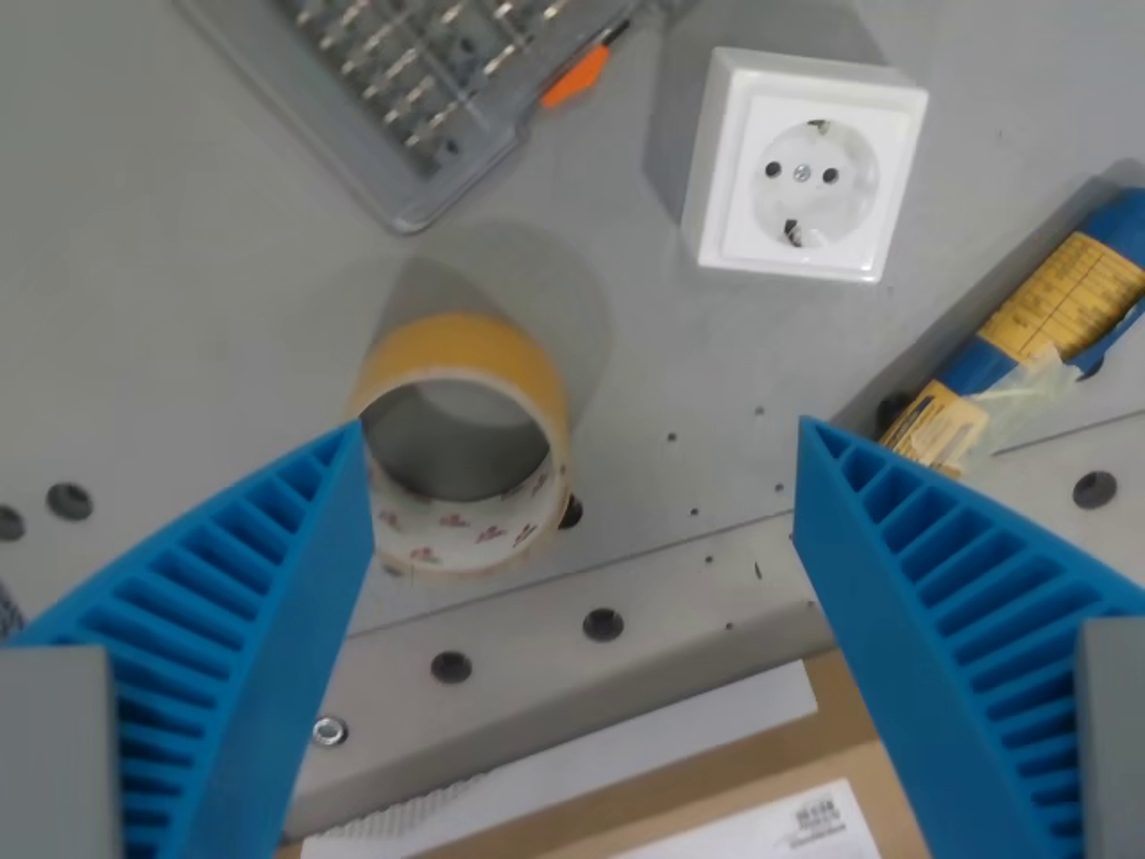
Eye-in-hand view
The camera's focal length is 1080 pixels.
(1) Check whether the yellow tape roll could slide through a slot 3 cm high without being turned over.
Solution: no
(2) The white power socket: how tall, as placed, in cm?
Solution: 5.0 cm
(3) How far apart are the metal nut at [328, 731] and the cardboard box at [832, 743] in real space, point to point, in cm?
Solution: 22.4 cm
